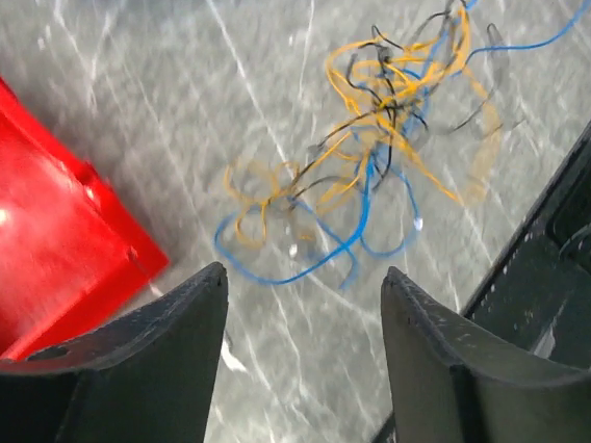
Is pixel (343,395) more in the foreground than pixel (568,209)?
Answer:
yes
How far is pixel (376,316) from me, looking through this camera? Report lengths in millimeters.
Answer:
338 millimetres
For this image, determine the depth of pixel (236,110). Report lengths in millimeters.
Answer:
344 millimetres
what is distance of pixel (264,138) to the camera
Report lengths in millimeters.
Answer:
345 millimetres
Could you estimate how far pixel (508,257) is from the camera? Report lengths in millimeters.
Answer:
376 millimetres
